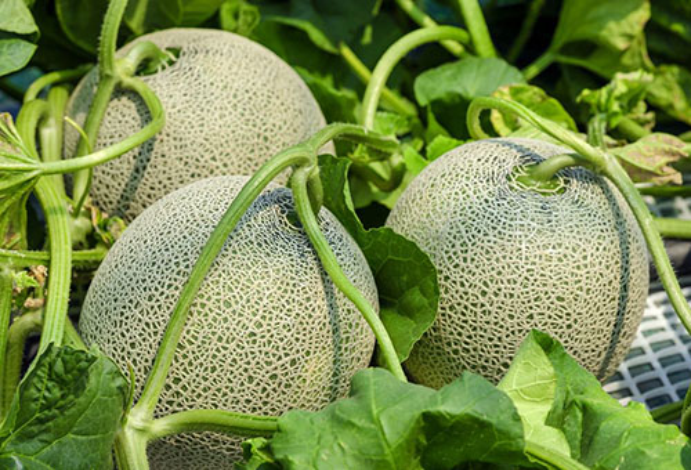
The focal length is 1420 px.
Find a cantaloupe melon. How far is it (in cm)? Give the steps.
Location: (201, 118)
Edge pixels: (68, 156), (297, 76)
Span in the image = √((297 - 68)² + (156 - 76)²) = 243 px
True span ≈ 13.8 cm
Depth = focal length · true span / span in the image = 1420 · 13.8 / 243 = 80.6 cm
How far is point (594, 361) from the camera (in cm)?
75.3
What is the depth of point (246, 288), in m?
0.679
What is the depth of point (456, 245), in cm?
73.7
